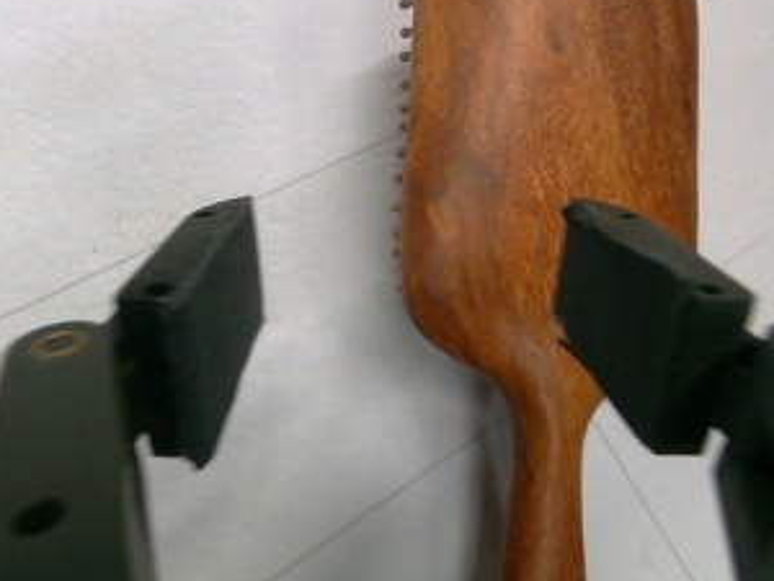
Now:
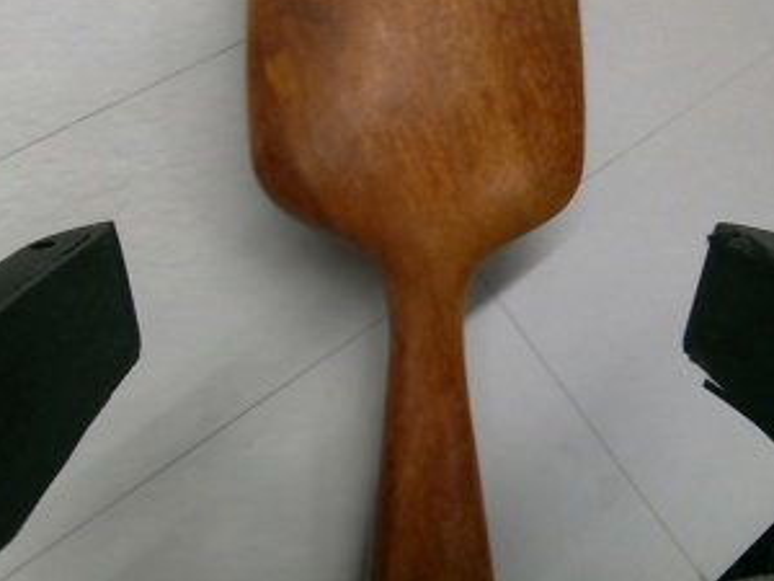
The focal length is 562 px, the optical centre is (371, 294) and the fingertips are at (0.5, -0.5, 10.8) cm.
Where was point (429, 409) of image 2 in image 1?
[552, 536]
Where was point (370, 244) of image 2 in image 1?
[510, 382]
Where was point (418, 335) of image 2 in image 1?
[547, 467]
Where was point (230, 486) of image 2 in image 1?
out of view
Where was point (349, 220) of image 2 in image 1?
[495, 360]
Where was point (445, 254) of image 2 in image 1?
[577, 396]
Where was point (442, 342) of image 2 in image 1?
[567, 475]
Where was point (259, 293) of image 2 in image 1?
[380, 398]
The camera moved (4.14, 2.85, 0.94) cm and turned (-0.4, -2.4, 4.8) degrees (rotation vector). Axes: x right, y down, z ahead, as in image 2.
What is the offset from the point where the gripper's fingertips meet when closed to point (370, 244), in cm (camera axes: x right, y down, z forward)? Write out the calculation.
In image 1: (510, 382)
Lens distortion: small
Corrected for the turn = (510, 382) rotated by (0.4, 2.4, -4.8) degrees = (542, 366)
Disparity in x = 542 − 370 = 172 px
Pixels from centre = 542 − 371 = 171 px
Depth = (focal length × move right − pixels from centre × move ahead) ÷ disparity = (562 × 4.14 − 171 × 0.94) ÷ 172 = (2326.68 − 160.74) ÷ 172 = 2165.94 ÷ 172 = 12.6 cm
Right of the camera = (x − centre x) × depth ÷ focal length = (370 − 371) × 12.6 ÷ 562 = 0.0 cm
Down from the camera = (y − centre y) × depth ÷ focal length = (244 − 294) × 12.6 ÷ 562 = -1.1 cm
From the fingertips = (right, down, depth) − fingertips = (0.0, -1.1, 12.6) − (0.5, -0.5, 10.8) = (-0.5, -0.6, 1.8) cm
Between the fingers? no
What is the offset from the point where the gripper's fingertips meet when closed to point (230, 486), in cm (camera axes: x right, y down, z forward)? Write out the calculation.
In image 1: out of view, so can't triangulate
Depth by eye ≈ 13.8 cm
Right of the camera = (x − centre x) × depth ÷ focal length = (230 − 371) × 13.8 ÷ 562 = -3.5 cm
Down from the camera = (y − centre y) × depth ÷ focal length = (486 − 294) × 13.8 ÷ 562 = 4.7 cm
From the fingertips = (right, down, depth) − fingertips = (-3.5, 4.7, 13.8) − (0.5, -0.5, 10.8) = (-4.0, 5.2, 3.0) cm
Between the fingers? no
